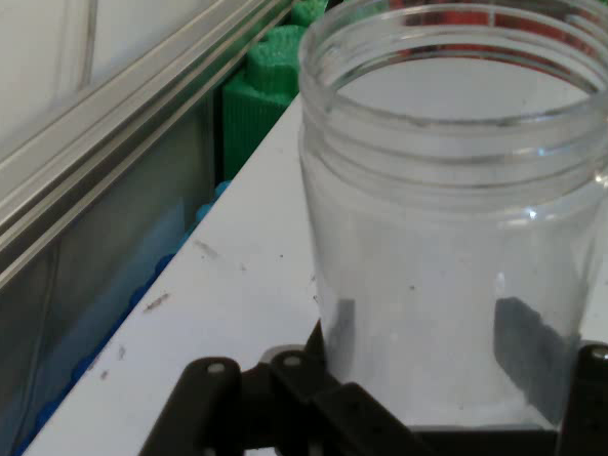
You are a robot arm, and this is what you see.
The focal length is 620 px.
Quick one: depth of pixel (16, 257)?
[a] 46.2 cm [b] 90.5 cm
a

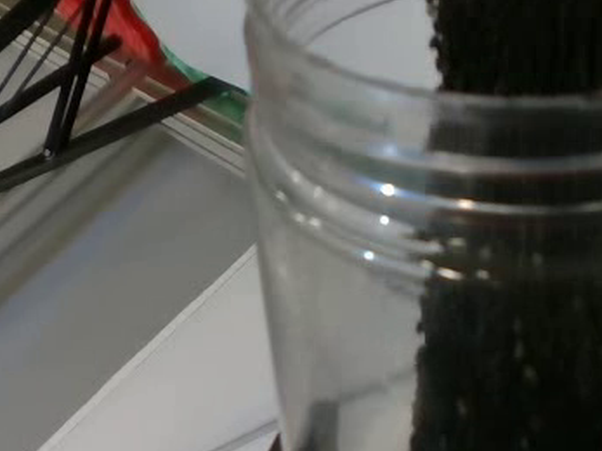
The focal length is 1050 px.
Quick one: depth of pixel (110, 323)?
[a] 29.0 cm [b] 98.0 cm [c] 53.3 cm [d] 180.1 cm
b

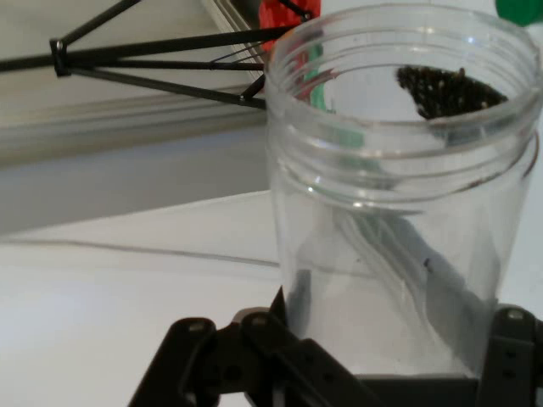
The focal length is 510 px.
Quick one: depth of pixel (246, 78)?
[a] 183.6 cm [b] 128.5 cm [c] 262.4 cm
b

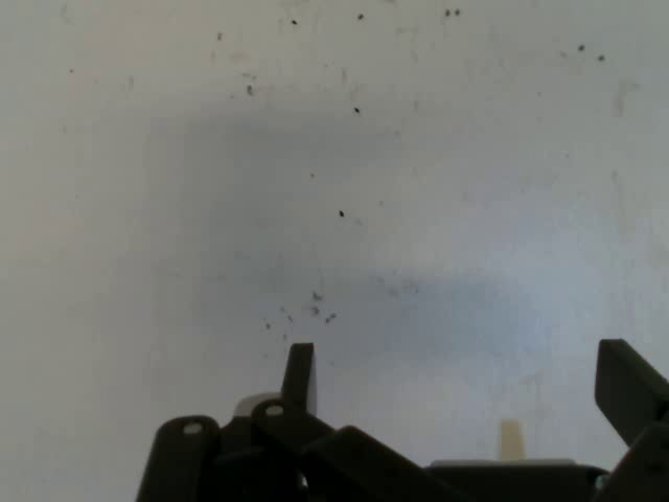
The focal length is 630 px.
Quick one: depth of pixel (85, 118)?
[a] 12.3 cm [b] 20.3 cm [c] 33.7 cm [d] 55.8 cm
c

